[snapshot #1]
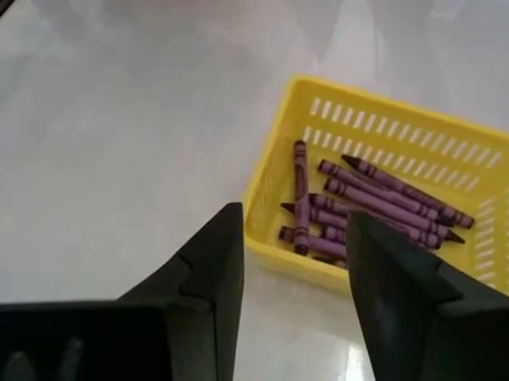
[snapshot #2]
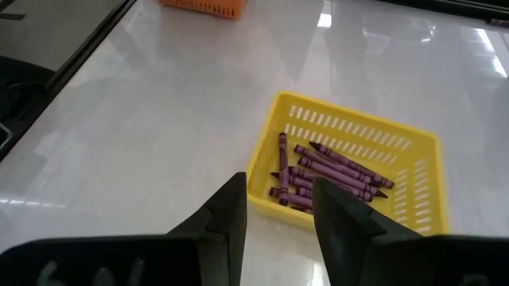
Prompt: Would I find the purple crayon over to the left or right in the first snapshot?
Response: Right

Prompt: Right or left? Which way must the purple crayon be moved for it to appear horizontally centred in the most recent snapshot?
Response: Left

